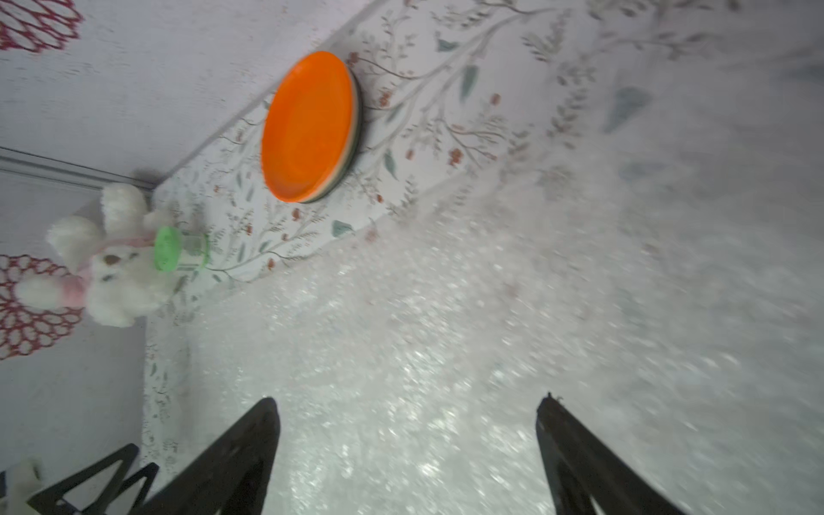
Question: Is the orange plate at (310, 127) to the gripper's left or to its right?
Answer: left

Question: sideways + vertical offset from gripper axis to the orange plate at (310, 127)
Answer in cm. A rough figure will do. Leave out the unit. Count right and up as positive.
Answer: -12, 6

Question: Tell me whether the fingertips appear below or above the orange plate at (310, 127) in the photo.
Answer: below

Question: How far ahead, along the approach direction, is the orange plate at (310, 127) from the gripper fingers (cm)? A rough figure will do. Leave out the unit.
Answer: 30

